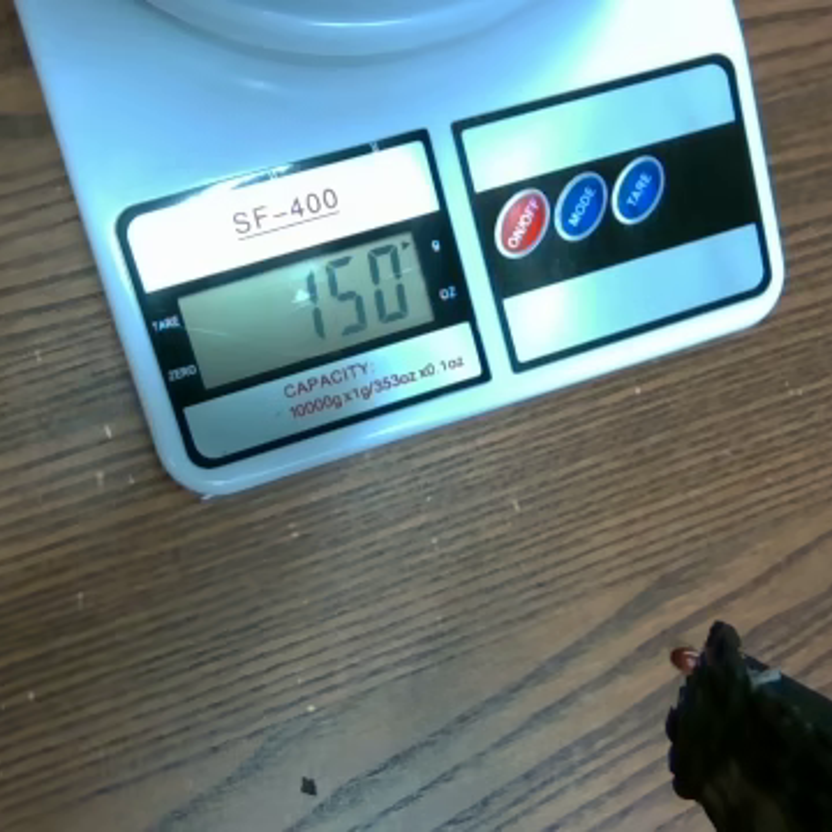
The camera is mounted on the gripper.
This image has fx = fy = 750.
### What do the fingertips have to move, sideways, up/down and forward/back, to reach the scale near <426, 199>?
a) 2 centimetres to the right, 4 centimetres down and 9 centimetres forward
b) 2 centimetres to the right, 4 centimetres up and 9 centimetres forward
b)

